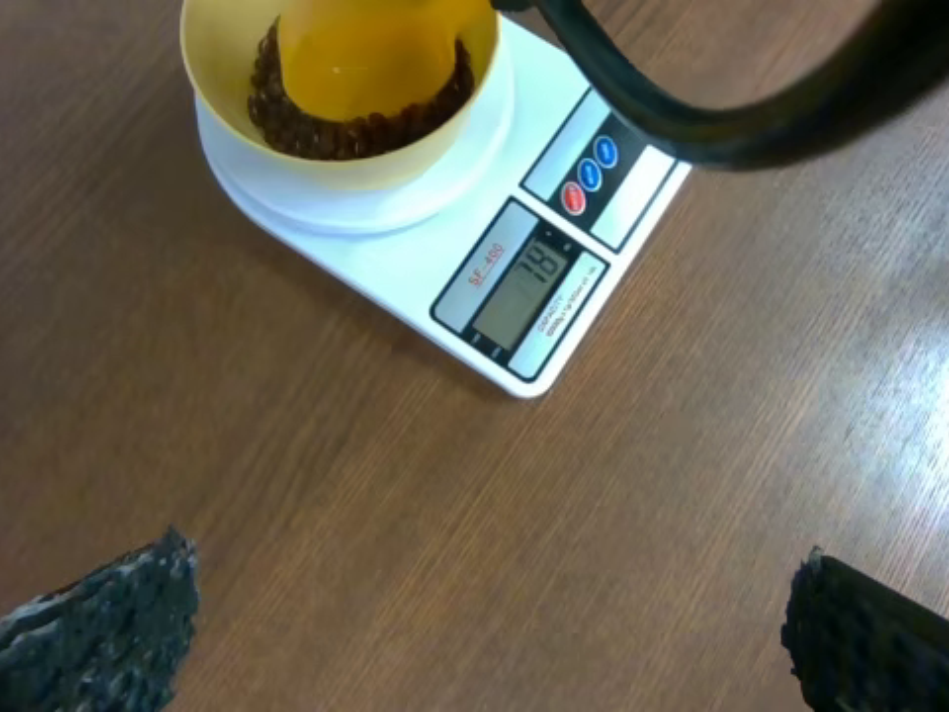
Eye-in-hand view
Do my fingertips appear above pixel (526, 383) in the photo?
No.
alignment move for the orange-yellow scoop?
In the wrist camera view, aligning the jaws with the orange-yellow scoop takes a move of 5.4 cm to the left and 7.1 cm up.
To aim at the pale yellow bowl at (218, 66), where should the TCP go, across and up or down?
The in-plane displacement between the gripper axis and the pale yellow bowl amounts to 10.9 cm to the left and 6.5 cm up.
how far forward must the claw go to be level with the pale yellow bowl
In the gripper's forward direction, the gap from the tips to the pale yellow bowl measures 19.8 cm.
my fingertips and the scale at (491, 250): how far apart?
Distance from the fingertips to the scale: 21.0 cm.
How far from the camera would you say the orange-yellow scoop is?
The estimated depth of the orange-yellow scoop from the camera is 25.6 cm.
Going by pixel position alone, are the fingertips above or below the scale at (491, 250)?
In the picture, the fingertips are below the scale at (491, 250).
